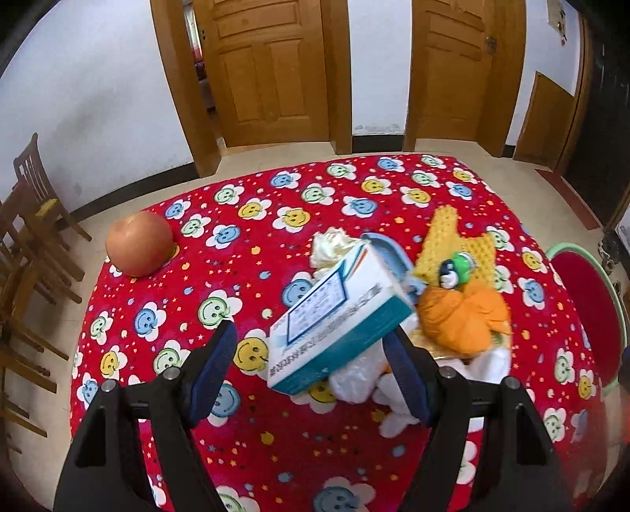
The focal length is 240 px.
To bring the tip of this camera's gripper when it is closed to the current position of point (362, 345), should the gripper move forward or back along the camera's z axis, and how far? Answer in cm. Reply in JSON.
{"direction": "back", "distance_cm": 2.5}

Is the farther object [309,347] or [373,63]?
[373,63]

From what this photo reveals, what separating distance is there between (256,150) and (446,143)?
1.43 meters

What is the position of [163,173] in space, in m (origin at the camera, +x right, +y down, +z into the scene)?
(-0.964, -0.568, 1.289)

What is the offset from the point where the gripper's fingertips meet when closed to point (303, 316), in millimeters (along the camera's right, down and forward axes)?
(-4, -4, 2)

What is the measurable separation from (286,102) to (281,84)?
13.6 centimetres

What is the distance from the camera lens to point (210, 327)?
0.17 metres

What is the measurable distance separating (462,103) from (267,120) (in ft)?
4.88

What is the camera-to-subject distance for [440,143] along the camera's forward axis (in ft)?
4.89

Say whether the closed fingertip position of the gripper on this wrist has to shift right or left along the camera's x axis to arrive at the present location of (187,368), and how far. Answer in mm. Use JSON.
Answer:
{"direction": "left", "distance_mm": 46}

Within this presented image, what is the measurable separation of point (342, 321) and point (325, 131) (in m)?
1.60

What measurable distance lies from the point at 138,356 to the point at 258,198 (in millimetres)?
211

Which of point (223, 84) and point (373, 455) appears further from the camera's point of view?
point (223, 84)

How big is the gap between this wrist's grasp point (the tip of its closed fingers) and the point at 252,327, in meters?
0.06

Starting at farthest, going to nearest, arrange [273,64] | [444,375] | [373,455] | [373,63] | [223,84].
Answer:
[223,84], [273,64], [373,63], [373,455], [444,375]

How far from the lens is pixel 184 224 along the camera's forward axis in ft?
0.84

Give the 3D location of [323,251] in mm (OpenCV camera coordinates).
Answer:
(8, -6, 156)

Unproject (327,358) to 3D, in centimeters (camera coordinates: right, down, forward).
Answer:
(0.7, 4.7, 11.0)

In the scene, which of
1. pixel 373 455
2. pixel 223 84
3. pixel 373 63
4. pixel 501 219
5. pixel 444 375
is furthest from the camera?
pixel 223 84

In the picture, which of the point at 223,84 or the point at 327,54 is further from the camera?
the point at 223,84

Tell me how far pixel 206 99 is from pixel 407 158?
167.7 centimetres

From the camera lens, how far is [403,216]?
0.23 m

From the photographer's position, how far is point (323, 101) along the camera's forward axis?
1.27 metres

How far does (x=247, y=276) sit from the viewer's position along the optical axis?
0.666 ft

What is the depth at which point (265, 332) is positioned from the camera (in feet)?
0.56

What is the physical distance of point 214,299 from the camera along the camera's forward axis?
191 mm

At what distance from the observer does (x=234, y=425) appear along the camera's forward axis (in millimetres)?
127
